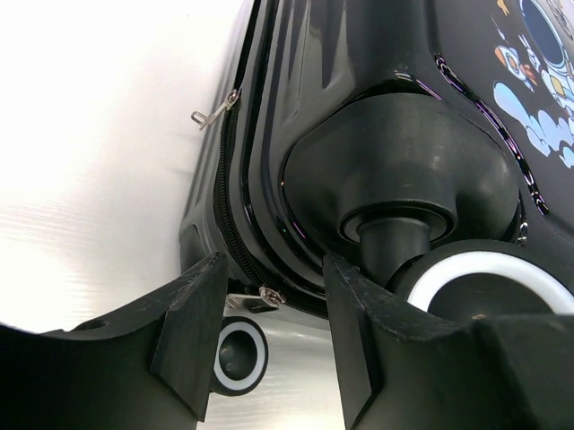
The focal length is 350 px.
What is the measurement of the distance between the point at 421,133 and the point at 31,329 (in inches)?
10.10

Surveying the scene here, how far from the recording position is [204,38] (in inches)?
15.09

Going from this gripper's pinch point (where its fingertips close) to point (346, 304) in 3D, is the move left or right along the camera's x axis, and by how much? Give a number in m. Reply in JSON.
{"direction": "right", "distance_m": 0.022}

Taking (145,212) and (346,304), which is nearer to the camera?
(346,304)

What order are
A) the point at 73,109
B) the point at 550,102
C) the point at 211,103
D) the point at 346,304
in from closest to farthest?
the point at 346,304, the point at 550,102, the point at 73,109, the point at 211,103

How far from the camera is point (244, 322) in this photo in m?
0.259

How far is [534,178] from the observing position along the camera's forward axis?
153mm

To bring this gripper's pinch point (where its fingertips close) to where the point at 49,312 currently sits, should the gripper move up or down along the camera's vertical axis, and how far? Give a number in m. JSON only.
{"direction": "down", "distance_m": 0.045}

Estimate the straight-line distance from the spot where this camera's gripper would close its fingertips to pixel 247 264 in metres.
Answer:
0.029

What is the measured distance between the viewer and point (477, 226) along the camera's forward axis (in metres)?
0.137

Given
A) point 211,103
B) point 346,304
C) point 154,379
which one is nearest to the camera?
point 154,379

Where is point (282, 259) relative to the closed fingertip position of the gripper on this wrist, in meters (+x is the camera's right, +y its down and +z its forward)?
(0.002, 0.002, 0.011)

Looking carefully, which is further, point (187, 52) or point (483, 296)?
point (187, 52)

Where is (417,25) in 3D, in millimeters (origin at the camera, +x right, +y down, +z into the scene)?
(49, -74, 132)

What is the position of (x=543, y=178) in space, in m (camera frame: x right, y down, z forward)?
(0.118, -0.019, 0.161)

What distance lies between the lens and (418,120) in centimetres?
12.0

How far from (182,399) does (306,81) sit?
128 mm

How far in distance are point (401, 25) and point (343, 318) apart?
109mm

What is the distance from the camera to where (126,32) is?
0.331 metres

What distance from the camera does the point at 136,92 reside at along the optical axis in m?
0.318

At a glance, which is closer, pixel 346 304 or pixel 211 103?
pixel 346 304

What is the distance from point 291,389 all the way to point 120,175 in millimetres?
237

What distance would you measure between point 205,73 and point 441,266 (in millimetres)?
337

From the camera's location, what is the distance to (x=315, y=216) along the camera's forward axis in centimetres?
14.1

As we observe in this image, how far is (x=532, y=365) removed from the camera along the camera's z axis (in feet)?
0.102

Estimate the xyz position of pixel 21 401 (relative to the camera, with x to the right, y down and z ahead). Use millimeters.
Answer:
(-31, 21, 40)

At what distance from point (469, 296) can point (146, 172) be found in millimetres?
267
